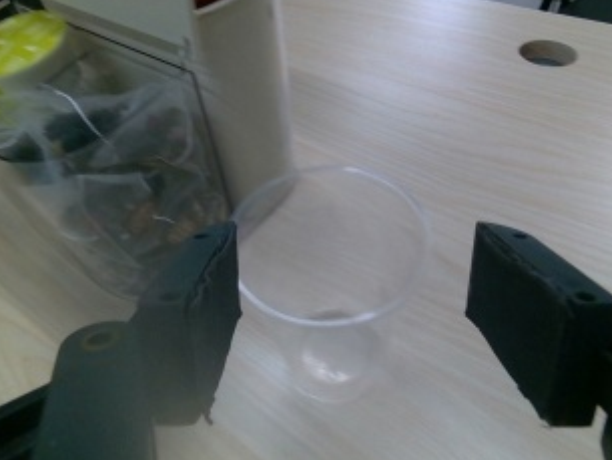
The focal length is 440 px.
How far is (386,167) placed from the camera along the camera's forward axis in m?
0.31

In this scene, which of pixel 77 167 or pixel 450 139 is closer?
pixel 77 167

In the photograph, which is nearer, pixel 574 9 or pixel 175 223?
pixel 175 223

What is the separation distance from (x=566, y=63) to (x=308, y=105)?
238mm

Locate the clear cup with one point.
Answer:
[328,258]

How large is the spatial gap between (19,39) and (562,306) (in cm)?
26.6

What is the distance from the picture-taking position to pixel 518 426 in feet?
0.64

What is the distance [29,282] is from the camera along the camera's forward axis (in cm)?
26.7

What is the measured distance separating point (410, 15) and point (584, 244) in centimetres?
31.8

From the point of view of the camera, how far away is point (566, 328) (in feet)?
0.21

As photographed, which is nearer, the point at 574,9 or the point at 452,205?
the point at 452,205

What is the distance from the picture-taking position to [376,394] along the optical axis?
21.3 centimetres

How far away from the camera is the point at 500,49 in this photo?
0.40m

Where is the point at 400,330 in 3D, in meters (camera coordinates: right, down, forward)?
(0.051, 0.054, 0.233)

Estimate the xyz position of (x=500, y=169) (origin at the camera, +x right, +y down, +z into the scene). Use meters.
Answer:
(0.134, -0.041, 0.296)

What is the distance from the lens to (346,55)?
41.3 cm

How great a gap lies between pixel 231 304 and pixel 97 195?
12.7cm

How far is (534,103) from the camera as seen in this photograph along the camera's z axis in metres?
0.34
